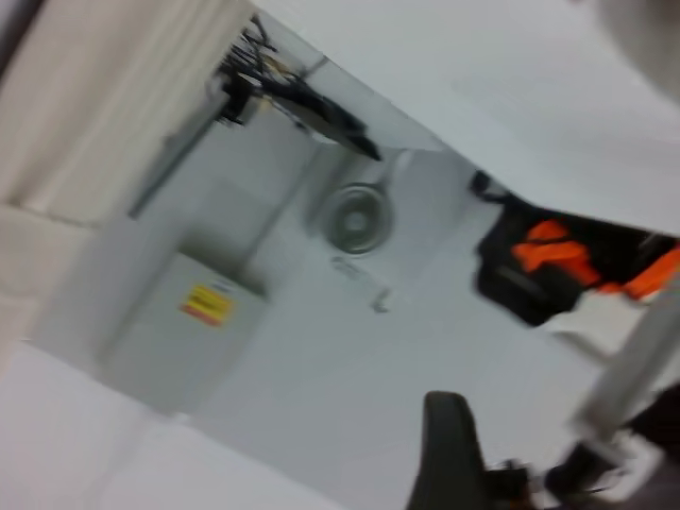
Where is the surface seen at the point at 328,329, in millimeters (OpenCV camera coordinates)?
(-26, 330, 3065)

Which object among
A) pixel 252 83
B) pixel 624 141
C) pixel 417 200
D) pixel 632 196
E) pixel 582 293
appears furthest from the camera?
pixel 417 200

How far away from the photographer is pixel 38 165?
26.05 inches

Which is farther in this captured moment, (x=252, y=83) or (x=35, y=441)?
(x=35, y=441)

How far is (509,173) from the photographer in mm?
719

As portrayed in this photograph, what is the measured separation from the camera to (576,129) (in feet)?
1.542

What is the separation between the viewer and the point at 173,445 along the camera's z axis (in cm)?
308.6

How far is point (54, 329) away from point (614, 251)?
2323 millimetres

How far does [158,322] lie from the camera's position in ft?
9.514

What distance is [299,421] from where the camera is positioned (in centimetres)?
314.1

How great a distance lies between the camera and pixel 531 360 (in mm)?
3214

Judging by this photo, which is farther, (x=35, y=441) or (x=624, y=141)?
(x=35, y=441)

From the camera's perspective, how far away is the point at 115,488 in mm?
3097

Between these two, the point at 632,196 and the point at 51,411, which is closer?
the point at 632,196

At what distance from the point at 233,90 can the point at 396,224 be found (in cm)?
121.2

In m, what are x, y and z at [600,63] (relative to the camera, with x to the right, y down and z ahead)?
(0.145, -0.108, 0.356)

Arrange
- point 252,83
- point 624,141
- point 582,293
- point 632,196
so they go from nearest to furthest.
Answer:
point 624,141 < point 632,196 < point 252,83 < point 582,293

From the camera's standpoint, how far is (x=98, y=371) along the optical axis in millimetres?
2978

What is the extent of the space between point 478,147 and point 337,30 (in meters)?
0.204

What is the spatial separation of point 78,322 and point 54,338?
12.7 cm

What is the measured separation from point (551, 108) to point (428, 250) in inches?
97.29

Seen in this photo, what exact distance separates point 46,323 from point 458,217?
1.900m

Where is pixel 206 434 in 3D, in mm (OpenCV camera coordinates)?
(-608, 828, 3095)
